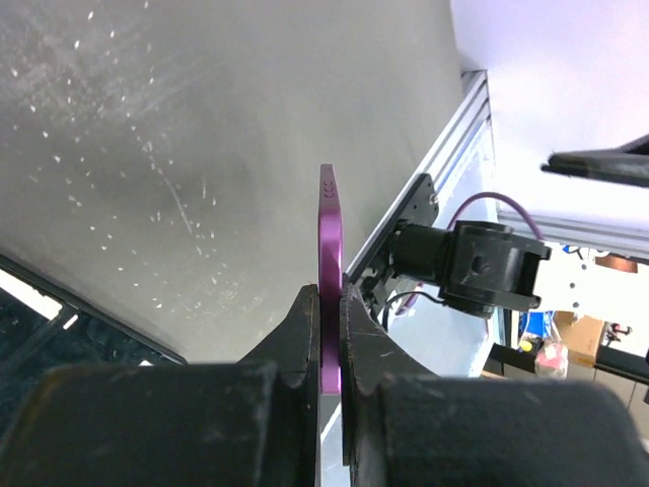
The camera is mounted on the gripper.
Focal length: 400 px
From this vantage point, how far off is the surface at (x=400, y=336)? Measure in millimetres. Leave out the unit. 525
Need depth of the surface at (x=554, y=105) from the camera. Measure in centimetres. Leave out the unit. 56.3
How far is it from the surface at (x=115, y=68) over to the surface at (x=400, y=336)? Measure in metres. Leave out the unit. 0.437
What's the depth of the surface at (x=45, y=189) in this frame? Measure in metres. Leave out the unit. 0.189
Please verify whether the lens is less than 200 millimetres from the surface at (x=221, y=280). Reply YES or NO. NO
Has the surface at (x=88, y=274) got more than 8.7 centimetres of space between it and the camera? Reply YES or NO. YES
